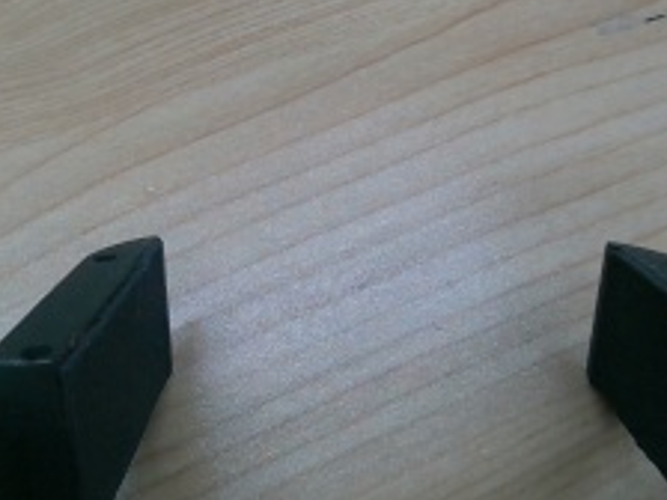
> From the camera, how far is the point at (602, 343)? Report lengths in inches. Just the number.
3.7
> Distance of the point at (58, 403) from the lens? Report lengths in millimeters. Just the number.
63
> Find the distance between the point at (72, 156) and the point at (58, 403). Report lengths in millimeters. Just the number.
75
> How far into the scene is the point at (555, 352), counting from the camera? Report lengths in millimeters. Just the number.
110
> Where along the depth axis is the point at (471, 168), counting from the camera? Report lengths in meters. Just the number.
0.127
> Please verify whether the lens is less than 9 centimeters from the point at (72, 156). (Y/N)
N
